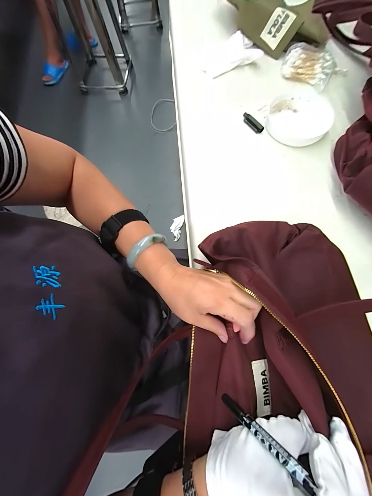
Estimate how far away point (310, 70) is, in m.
0.363
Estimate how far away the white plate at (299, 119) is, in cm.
35.3
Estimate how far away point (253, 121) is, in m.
0.348
